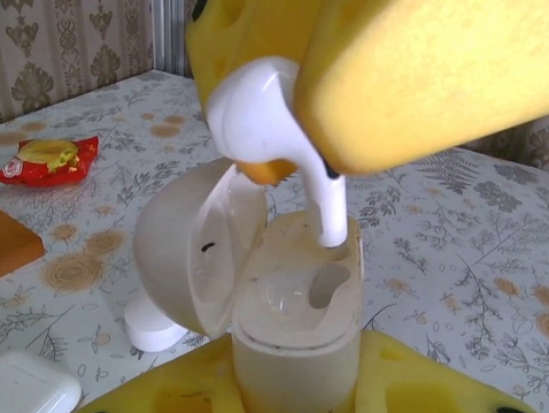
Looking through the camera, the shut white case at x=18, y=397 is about 10 inches away.
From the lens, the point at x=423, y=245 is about 17 inches away.
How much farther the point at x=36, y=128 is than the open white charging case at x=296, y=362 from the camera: 20 inches.
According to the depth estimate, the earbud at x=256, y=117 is 2 inches from the camera.
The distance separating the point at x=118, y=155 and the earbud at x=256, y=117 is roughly 20 inches.
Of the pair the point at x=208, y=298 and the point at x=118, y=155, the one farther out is the point at x=118, y=155.
